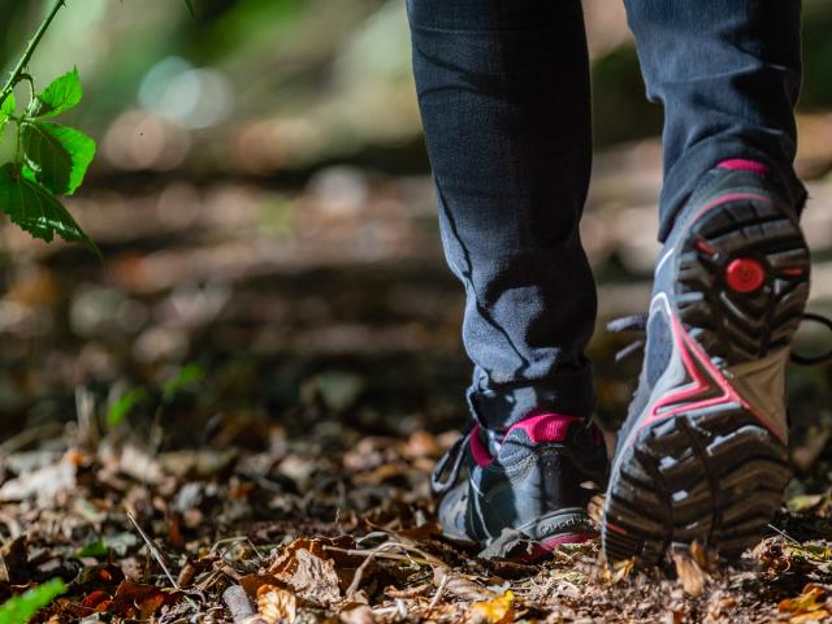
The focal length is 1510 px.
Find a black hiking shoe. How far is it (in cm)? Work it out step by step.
Pixel: (711, 376)
Edges: (653, 563), (754, 165)
Size in the image = √((754 − 653)² + (563 − 165)²) = 411 px
Actual size ≈ 24.2 cm
Distance from the camera = focal length × actual size ÷ size in the image = 1510 × 24.2 ÷ 411 = 88.9 cm
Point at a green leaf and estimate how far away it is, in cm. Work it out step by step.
Pixel: (57, 155)
Edges: (29, 122), (81, 182)
Size in the image = √((81 − 29)² + (182 − 122)²) = 79 px
Actual size ≈ 5.2 cm
Distance from the camera = focal length × actual size ÷ size in the image = 1510 × 5.2 ÷ 79 = 99.4 cm
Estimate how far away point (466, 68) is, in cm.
101.6
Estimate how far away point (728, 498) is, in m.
0.89
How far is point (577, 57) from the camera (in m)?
1.03
